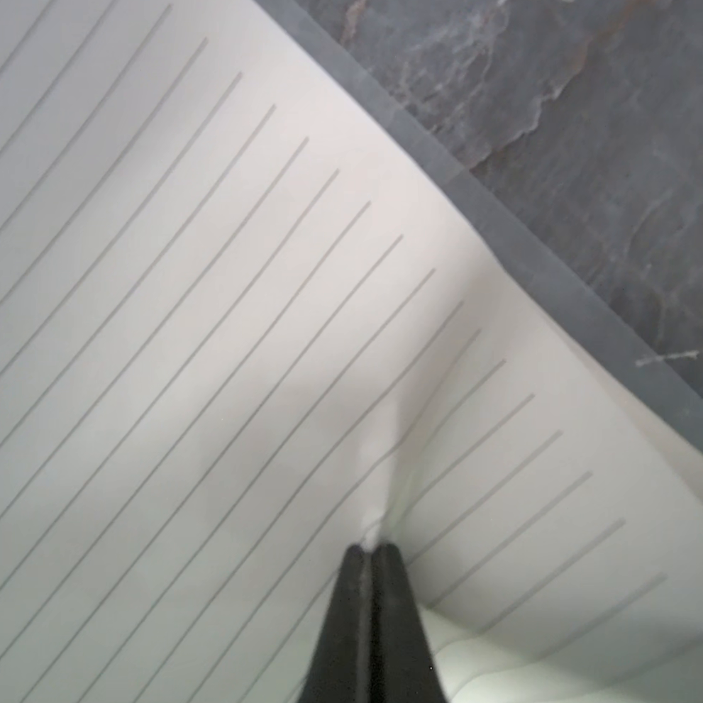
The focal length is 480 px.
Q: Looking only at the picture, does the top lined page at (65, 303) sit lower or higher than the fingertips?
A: Higher.
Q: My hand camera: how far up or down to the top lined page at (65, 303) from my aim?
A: 0.046 m up.
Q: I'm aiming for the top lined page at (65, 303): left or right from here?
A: Left.
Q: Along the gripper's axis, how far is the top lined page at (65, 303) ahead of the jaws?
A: 0.016 m.
